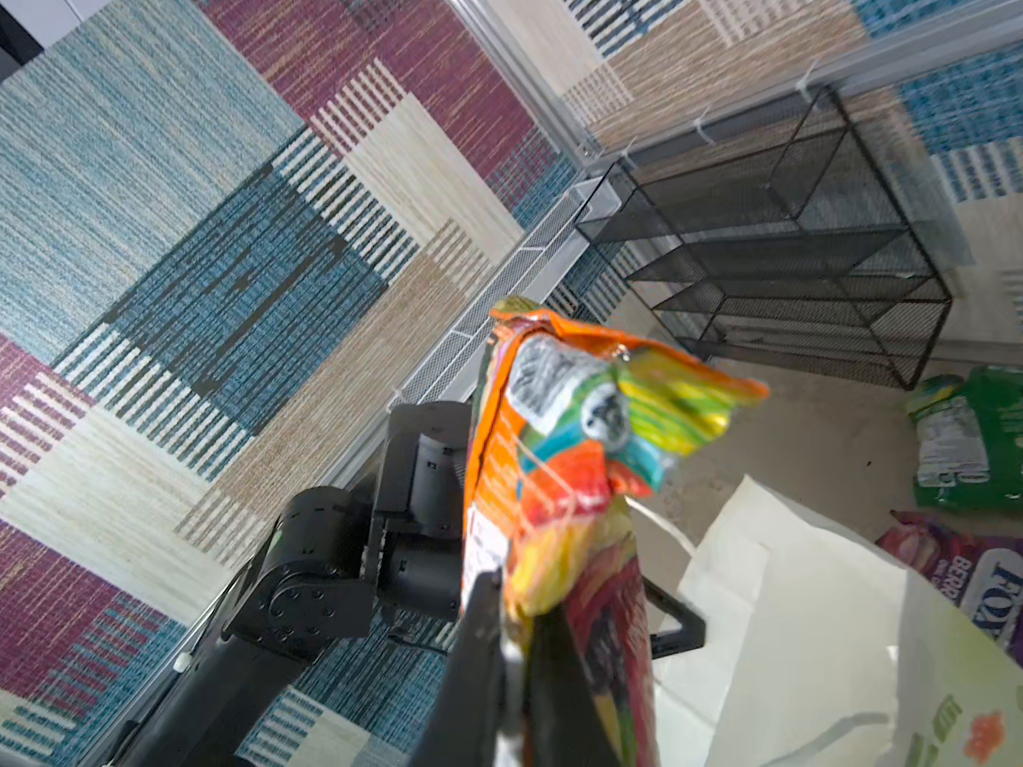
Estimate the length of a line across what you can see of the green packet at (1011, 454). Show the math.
True size: about 14.0 cm
Endpoints: (1011, 367), (1011, 510)
Apparent size = 510 - 367 = 143 px
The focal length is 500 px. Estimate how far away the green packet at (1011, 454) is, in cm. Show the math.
Distance from the camera = focal length * true size / apparent size = 500 * 14.0 / 143 = 49.0 cm
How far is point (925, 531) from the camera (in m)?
0.463
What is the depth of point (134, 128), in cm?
57.9
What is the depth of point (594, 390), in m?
0.080
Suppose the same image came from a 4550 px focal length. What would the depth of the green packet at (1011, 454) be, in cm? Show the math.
Distance from the camera = focal length * true size / apparent size = 4550 * 14.0 / 143 = 445.5 cm
